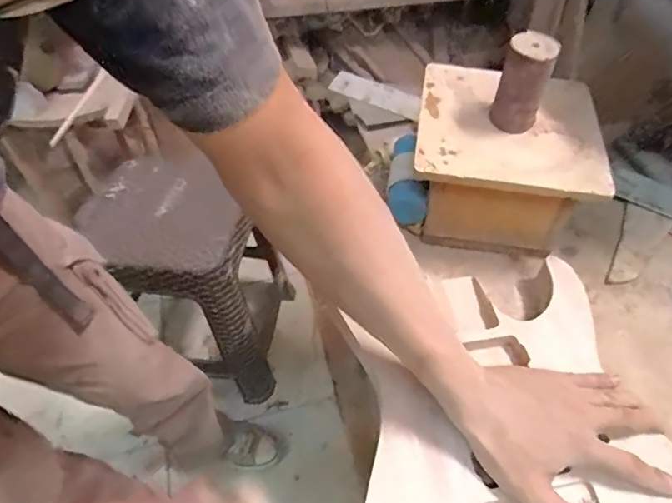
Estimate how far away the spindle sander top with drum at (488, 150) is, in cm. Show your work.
Edge pixels: (417, 126), (606, 150)
Real size ~ 19.9 cm
Size in pixels = sqrt((606 - 417)**2 + (150 - 126)**2) = 191 px
Focal length ~ 490 px
Depth = focal length * real size / size in pixels = 490 * 19.9 / 191 = 51.1 cm
